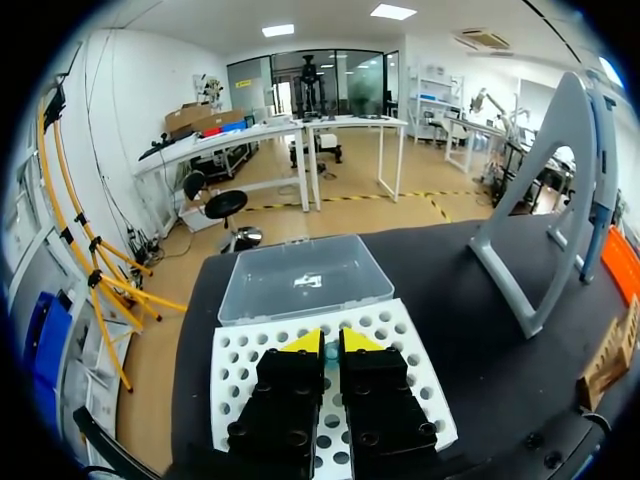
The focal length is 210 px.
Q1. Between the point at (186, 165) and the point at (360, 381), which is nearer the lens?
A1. point at (360, 381)

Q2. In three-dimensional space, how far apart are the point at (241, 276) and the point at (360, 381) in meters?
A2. 0.17

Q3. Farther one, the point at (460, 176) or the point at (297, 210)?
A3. point at (460, 176)

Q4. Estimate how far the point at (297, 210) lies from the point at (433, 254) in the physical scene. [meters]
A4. 1.66

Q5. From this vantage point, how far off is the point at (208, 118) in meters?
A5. 1.95

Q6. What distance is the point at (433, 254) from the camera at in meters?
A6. 0.26

